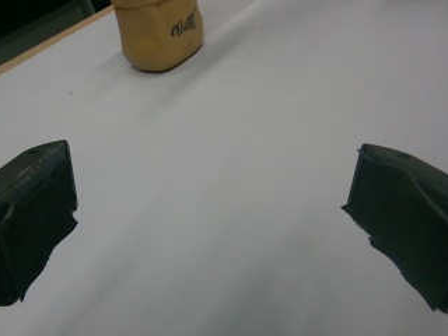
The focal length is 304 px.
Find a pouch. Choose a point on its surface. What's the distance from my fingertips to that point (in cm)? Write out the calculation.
Where the fingertips would meet: at (217, 185), depth ≈ 11.2 cm
Pouch: at (160, 33), depth ≈ 26.4 cm
Forward = object depth - fingertip depth = 26.4 - 11.2 = 15.2 cm
Right of the fingertips ≈ -3.6 cm
Down from the fingertips ≈ -12.4 cm
Straight-line distance = √(forward² + right² + down²) = √(15.2² + (-3.6)² + (-12.4)²) = 19.9 cm
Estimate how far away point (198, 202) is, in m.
0.17
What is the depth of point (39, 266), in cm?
7.8
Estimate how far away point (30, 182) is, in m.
0.07
